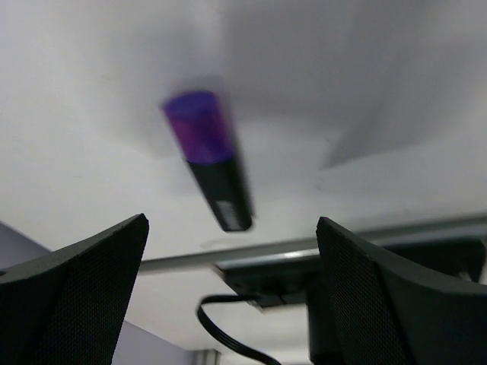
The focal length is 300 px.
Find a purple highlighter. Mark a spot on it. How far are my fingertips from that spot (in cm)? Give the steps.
Where the fingertips would meet: at (230, 219), depth ≈ 14.9 cm
Purple highlighter: at (193, 113), depth ≈ 12.8 cm
Ahead = object depth - fingertip depth = 12.8 - 14.9 = -2.1 cm
Right of the fingertips ≈ -1.5 cm
Down from the fingertips ≈ -4.8 cm
Straight-line distance = √(ahead² + right² + down²) = √((-2.1)² + (-1.5)² + (-4.8)²) = 5.4 cm
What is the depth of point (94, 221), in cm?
23.5
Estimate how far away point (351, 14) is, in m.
0.108
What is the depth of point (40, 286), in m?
0.073
